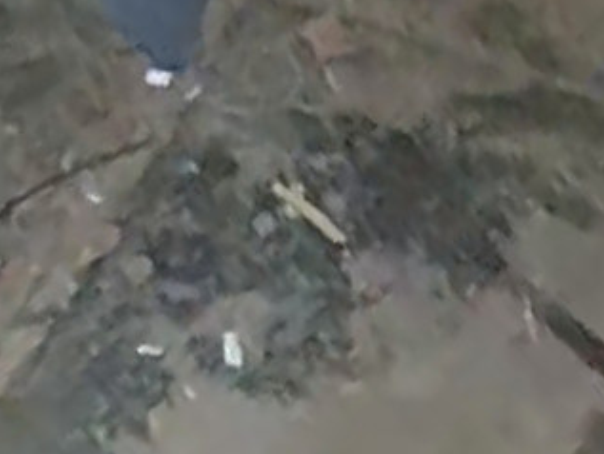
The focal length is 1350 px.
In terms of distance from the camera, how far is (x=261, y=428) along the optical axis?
1627mm

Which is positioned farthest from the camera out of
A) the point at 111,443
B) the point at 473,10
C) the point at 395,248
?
the point at 473,10

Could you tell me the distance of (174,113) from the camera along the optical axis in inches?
73.84

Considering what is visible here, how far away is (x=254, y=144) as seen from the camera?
1848mm

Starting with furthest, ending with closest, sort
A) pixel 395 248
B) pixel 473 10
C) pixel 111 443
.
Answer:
1. pixel 473 10
2. pixel 395 248
3. pixel 111 443

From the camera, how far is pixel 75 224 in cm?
177.1

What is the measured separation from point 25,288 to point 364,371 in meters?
0.442

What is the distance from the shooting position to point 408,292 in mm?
1749

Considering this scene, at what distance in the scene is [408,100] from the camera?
6.213ft

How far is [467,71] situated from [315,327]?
0.477m

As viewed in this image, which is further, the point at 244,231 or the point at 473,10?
the point at 473,10

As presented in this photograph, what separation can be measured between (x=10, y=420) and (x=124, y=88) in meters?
0.543

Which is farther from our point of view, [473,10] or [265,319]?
[473,10]

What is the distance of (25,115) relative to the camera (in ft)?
6.333

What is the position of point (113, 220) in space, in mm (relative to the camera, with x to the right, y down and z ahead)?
(-250, -9, 1781)

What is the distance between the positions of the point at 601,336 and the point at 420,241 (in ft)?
0.854

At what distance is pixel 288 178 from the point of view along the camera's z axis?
1.804 m

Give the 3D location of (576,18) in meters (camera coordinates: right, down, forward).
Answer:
(0.409, -0.311, 2.081)

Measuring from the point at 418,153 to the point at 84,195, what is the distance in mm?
451

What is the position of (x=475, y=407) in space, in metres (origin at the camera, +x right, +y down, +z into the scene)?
(0.212, 0.221, 1.665)

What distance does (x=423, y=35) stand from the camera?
1.994 m

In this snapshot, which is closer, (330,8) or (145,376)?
(145,376)

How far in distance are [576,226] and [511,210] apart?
0.312ft
